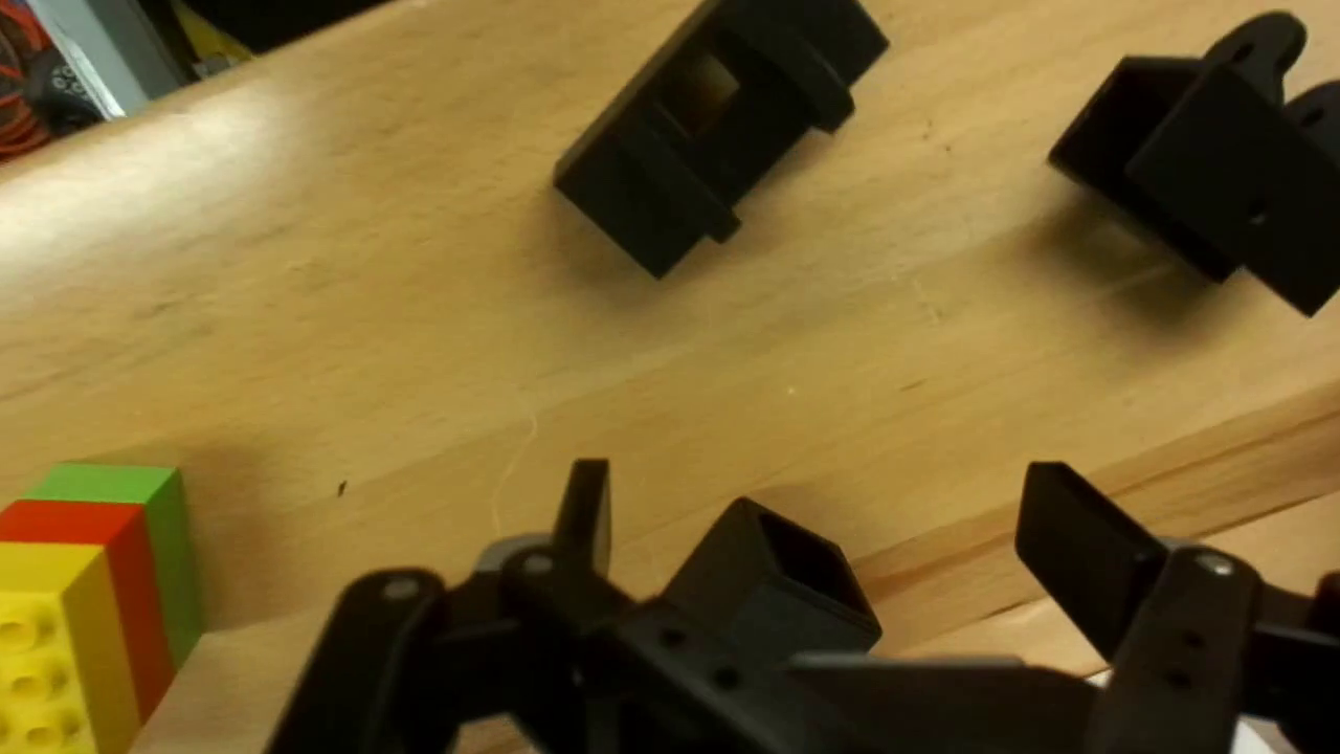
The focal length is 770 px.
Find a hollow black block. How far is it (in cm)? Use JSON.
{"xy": [769, 586], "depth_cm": 21.0}
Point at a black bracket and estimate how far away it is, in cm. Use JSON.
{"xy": [1235, 189], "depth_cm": 18.8}
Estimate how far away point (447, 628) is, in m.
0.108
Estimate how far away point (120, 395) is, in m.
0.215
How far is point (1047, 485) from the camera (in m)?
0.148
